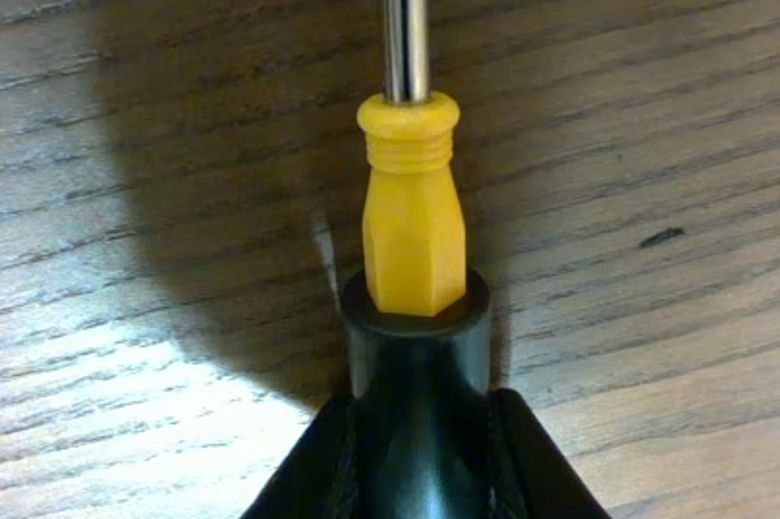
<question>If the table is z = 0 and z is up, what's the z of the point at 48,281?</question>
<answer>approx. 0.0 centimetres</answer>
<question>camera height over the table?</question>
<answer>approx. 7.1 centimetres</answer>
